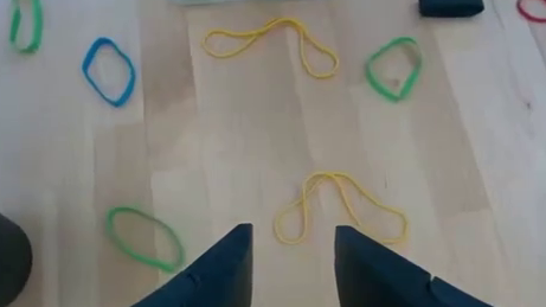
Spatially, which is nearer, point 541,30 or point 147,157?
point 147,157

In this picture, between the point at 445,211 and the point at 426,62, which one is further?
the point at 426,62

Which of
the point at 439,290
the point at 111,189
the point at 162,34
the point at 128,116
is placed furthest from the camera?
the point at 162,34

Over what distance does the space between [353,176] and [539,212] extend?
0.518 ft

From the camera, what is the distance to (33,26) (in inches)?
14.45

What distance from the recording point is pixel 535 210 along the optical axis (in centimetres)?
33.1

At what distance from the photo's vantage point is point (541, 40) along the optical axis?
38.7 cm

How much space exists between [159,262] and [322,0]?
11.50 inches

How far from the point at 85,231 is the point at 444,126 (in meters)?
0.32

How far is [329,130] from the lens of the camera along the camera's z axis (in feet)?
1.14

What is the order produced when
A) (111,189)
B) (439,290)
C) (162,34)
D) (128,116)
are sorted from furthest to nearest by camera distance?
(162,34), (128,116), (111,189), (439,290)

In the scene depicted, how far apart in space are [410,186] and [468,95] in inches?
4.21

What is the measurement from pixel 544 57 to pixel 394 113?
15.9cm

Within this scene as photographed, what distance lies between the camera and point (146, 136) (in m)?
0.34

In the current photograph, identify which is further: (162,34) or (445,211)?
(162,34)

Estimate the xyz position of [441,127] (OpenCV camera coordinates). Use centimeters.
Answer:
(14.9, -2.3, 35.2)

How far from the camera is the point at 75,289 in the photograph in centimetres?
28.9

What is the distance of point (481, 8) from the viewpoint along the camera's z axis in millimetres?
383

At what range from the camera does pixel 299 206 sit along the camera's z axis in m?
0.32

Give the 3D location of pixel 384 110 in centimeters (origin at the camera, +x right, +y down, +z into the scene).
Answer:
(10.0, -3.8, 35.5)

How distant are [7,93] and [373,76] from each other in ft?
1.11

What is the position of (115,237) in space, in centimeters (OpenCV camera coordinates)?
(-13.0, 6.9, 30.5)

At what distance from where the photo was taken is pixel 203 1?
383mm
